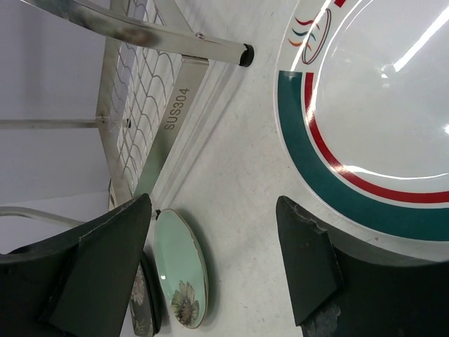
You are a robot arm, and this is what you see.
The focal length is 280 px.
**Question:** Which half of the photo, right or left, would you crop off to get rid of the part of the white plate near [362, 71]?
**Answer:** Right

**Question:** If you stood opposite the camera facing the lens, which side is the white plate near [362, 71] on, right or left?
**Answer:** Left

